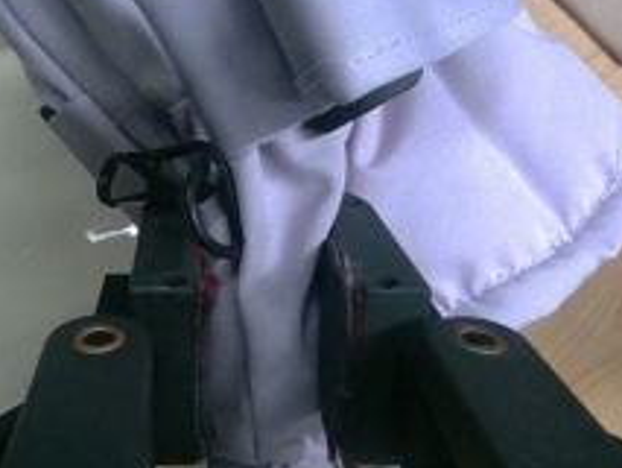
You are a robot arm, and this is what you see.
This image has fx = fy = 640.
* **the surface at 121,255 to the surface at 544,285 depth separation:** 14 cm
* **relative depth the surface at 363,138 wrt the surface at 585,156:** -2 cm
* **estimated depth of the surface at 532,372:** 7 cm
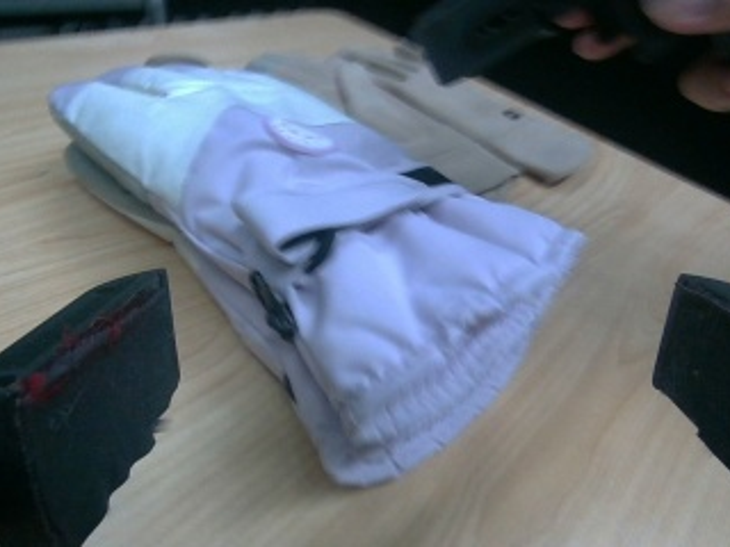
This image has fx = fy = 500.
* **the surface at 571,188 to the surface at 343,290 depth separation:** 21 cm
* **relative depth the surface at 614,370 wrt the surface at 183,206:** 3 cm
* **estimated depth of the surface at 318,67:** 41 cm
